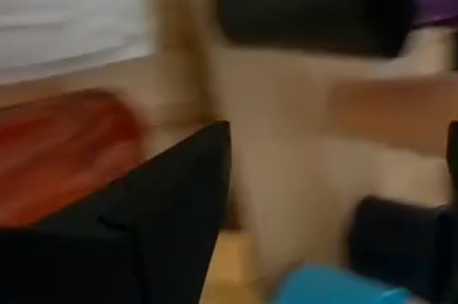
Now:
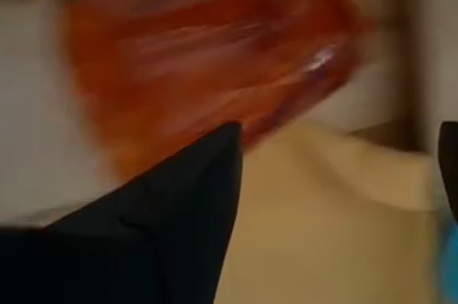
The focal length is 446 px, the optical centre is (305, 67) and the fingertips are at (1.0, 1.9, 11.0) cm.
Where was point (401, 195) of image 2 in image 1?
[225, 271]
